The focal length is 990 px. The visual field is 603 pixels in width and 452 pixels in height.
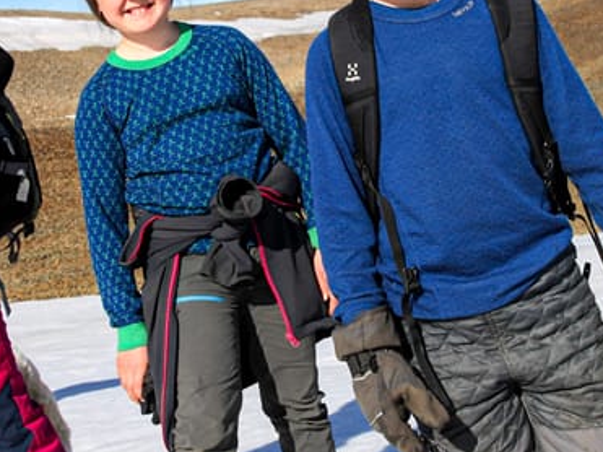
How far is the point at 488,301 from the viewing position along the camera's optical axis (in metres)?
2.58

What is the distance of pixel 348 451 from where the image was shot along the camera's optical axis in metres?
5.14

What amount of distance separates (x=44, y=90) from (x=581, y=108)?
50817 mm

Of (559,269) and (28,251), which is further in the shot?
(28,251)

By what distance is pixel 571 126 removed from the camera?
2595 millimetres

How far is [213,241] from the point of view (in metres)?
3.13

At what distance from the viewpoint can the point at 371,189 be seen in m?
2.66

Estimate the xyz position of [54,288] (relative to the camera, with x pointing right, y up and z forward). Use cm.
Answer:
(-433, -108, 1719)

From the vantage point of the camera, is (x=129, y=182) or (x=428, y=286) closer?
(x=428, y=286)

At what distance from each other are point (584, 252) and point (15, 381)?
1198 centimetres

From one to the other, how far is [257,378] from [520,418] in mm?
1028

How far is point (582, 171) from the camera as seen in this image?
2.62 metres

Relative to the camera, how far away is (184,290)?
3.14m

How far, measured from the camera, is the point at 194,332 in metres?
3.15

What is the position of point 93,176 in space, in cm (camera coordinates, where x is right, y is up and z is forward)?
(-69, 17, 326)

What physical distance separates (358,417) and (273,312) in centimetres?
264

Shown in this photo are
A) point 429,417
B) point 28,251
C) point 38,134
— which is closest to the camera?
point 429,417

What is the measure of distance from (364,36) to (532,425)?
44.6 inches

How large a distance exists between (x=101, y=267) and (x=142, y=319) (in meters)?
0.22

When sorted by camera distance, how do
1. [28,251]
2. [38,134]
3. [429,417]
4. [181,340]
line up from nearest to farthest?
[429,417] < [181,340] < [28,251] < [38,134]

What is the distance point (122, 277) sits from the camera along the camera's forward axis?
3.20 metres

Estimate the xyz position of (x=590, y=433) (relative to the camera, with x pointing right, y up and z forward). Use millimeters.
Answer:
(724, -517, 2595)

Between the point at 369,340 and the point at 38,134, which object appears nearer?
the point at 369,340
